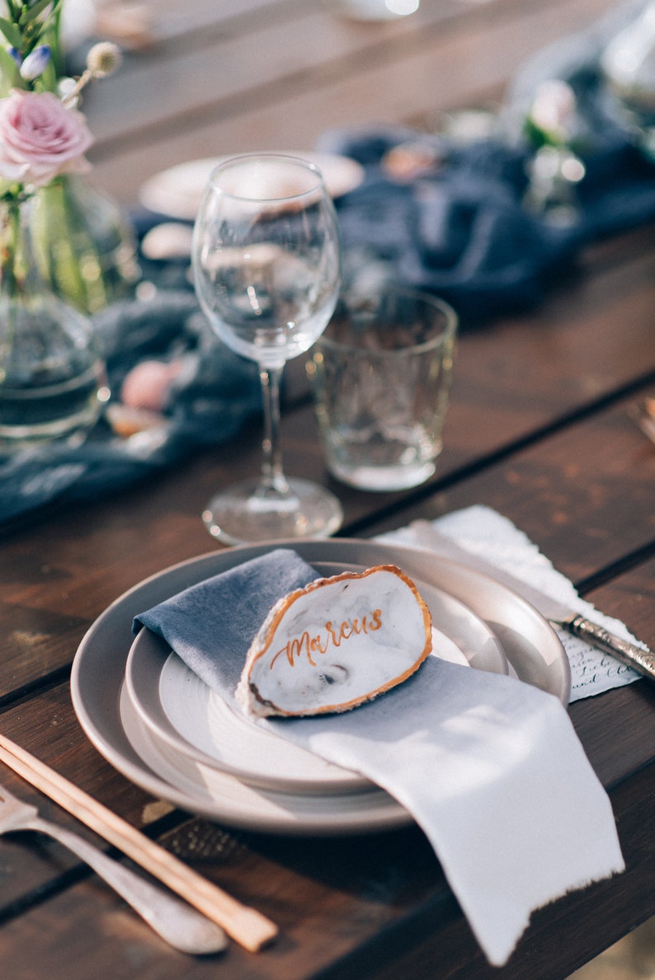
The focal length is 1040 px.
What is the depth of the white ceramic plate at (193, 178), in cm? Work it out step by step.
Endpoints: (139, 199), (357, 164)
True size ≈ 26.6 cm
Apparent size = √((357 - 139)² + (199 - 164)²) = 221 px
Distance from the camera = focal length · true size / apparent size = 1040 · 26.6 / 221 = 125.2 cm
